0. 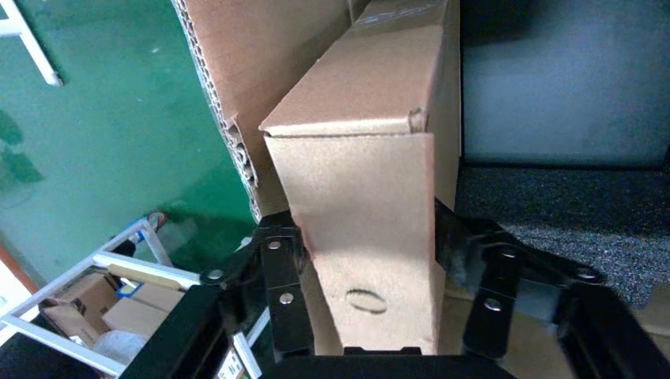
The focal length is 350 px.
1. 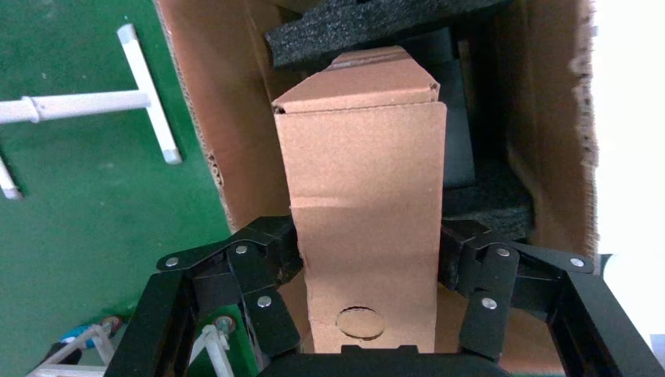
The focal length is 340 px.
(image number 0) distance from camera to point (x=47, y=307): 105.5 cm
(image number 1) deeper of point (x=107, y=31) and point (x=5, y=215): point (x=5, y=215)
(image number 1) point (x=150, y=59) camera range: 85.2 cm
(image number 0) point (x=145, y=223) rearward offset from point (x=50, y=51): 24.6 cm
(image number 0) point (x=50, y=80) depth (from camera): 105.0 cm
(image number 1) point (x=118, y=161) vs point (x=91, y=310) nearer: point (x=118, y=161)
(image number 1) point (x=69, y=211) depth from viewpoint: 112.7 cm
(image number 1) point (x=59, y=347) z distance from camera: 126.7 cm
